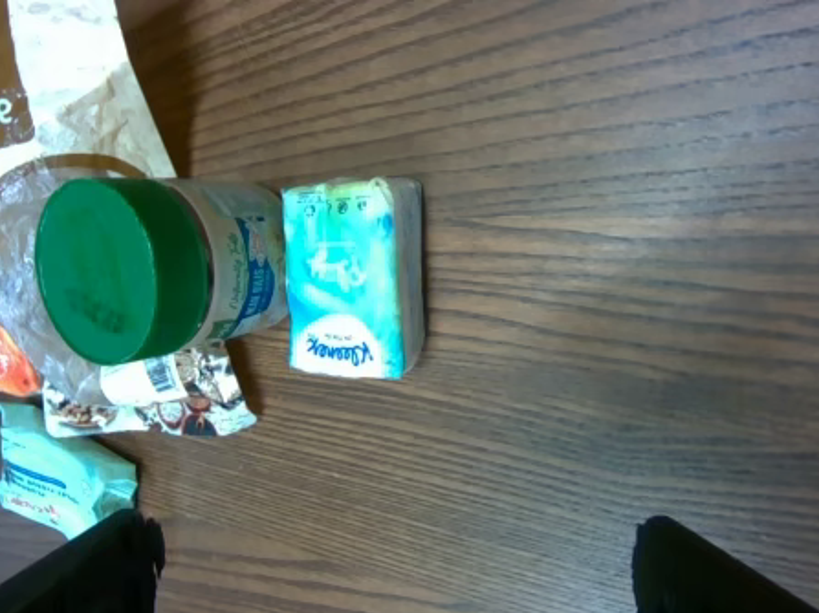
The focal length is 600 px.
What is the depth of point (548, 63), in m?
0.203
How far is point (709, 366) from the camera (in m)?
0.195
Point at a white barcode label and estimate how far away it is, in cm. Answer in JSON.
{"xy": [140, 383], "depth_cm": 28.8}
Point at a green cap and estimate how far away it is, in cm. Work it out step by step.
Location: (123, 266)
Edge pixels: (122, 180), (122, 361)
Size in the image = 361 − 180 = 181 px
Real size ≈ 6.1 cm
Depth = focal length × real size / size in the image = 600 × 6.1 / 181 = 20.2 cm
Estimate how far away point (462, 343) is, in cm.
23.5
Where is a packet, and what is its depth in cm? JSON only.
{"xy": [66, 485], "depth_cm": 35.0}
